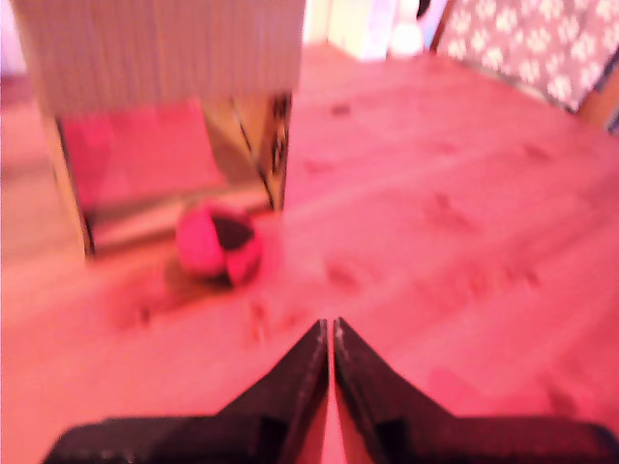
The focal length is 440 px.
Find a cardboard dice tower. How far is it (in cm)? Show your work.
Pixel: (164, 96)
Endpoints: (44, 127), (287, 127)
Size in pixels = 287 − 44 = 243 px
Actual size ≈ 15.7 cm
Distance = focal length × actual size / size in pixels = 440 × 15.7 / 243 = 28.4 cm
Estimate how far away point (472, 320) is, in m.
0.32
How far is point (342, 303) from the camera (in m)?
0.31
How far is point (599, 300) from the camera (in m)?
0.35
